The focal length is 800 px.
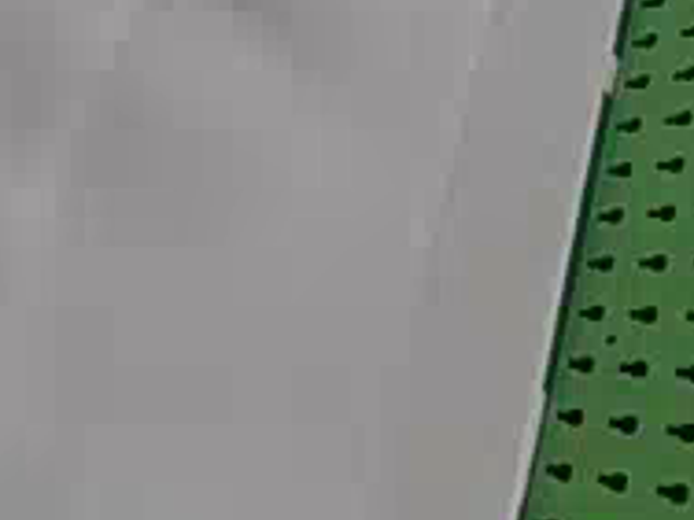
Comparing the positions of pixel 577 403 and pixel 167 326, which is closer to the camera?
pixel 167 326

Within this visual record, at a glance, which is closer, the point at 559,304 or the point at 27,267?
the point at 27,267

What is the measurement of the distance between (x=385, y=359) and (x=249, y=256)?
119 millimetres

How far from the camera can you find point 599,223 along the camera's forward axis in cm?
64.0

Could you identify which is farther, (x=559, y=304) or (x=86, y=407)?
(x=559, y=304)

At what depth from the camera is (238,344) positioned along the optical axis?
44.7 centimetres

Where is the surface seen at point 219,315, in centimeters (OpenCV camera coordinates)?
(-7.1, 3.1, 44.2)

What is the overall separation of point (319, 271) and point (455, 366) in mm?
131

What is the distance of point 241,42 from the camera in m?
0.467

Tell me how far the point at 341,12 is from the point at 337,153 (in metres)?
0.091

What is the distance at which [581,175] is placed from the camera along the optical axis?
65.0cm

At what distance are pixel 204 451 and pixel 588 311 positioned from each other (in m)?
0.328

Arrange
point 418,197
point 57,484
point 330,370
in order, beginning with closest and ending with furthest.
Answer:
point 57,484
point 330,370
point 418,197

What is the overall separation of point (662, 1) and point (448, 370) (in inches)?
15.09

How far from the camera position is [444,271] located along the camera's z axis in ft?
1.812

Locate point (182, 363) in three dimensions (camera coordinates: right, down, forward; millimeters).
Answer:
(-89, 56, 426)

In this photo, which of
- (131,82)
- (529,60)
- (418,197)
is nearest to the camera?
(131,82)

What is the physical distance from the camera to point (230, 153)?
0.455m

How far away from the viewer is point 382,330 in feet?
1.687

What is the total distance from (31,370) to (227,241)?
0.421ft

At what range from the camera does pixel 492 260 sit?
583 millimetres

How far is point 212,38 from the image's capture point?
0.455 metres

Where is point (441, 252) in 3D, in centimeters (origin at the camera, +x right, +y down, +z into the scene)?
(6.4, -0.5, 55.2)
